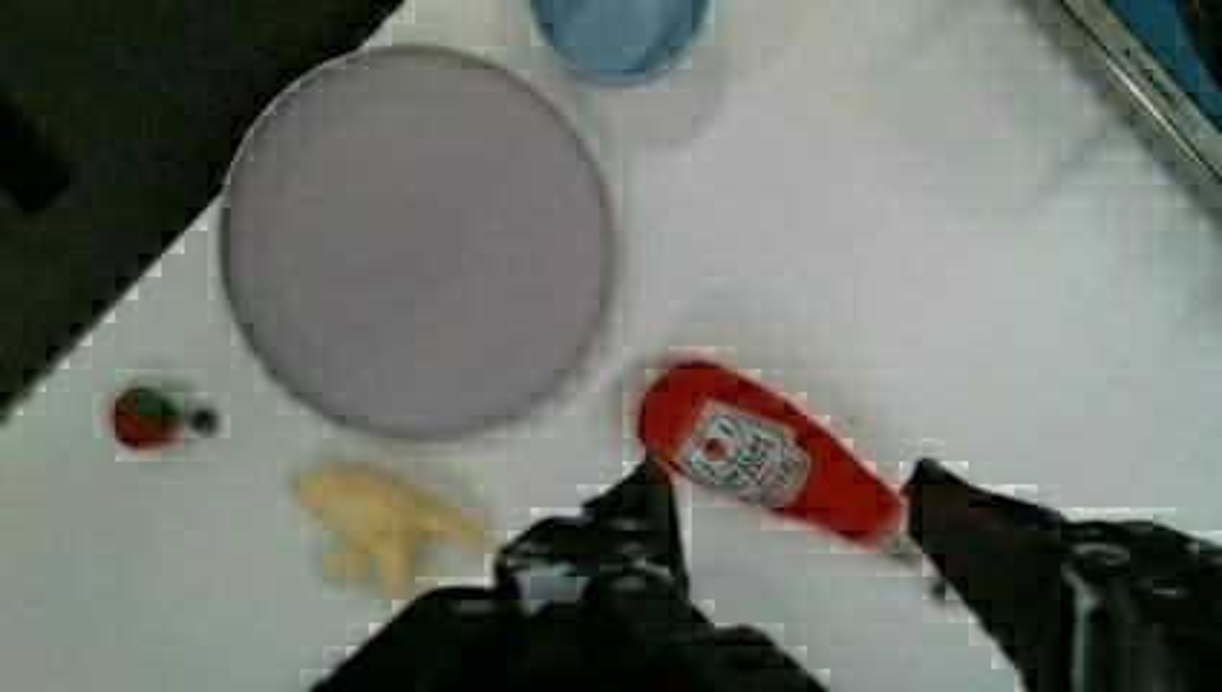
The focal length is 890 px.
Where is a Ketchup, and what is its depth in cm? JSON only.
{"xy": [770, 462], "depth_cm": 55.0}
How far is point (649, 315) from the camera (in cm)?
58.1
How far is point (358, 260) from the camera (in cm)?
56.7
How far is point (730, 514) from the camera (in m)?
0.579
